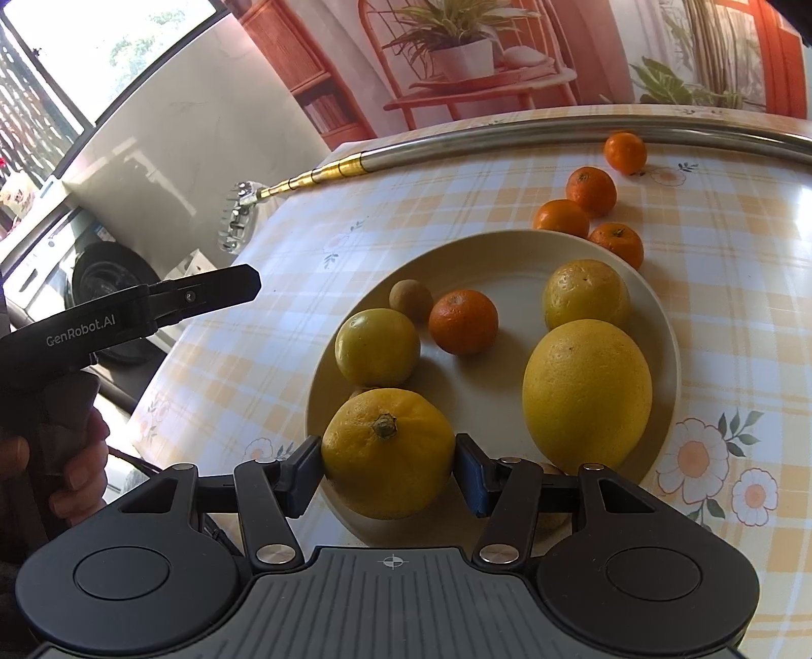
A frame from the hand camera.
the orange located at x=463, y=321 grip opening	4cm
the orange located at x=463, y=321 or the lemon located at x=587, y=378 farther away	the orange
